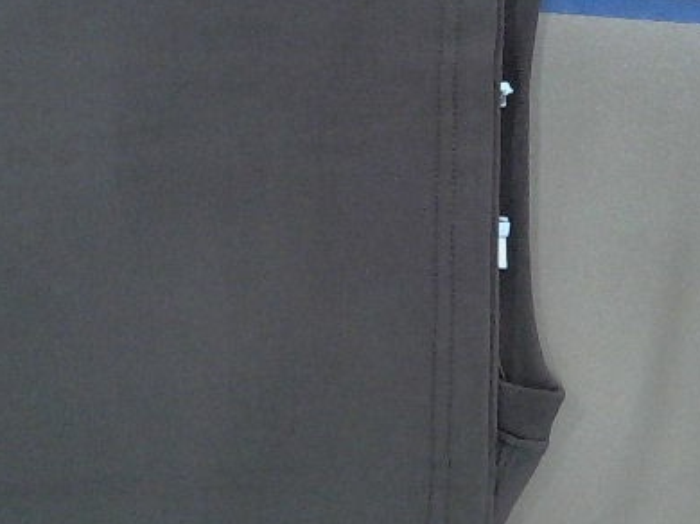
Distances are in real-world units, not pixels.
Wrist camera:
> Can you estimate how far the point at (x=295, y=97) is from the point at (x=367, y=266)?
Around 6.8 centimeters
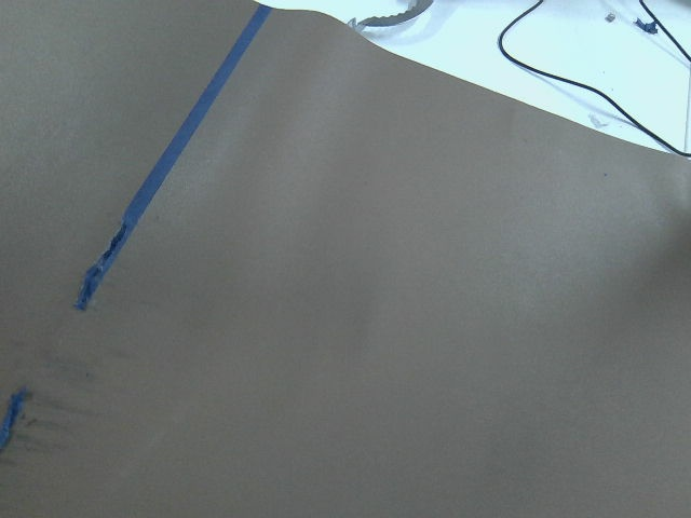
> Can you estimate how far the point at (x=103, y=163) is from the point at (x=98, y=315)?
Around 9.9 centimeters
